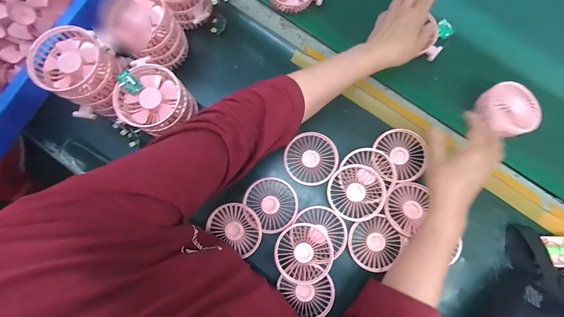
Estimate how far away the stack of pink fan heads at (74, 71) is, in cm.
39.4
